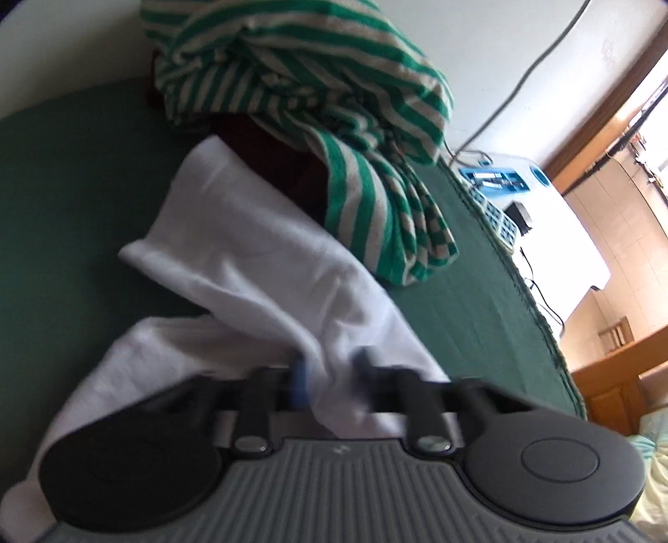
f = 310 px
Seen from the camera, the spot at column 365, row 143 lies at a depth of 17.9 cm.
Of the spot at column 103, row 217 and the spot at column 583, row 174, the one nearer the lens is the spot at column 103, row 217.
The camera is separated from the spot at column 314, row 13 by 11.9 cm.
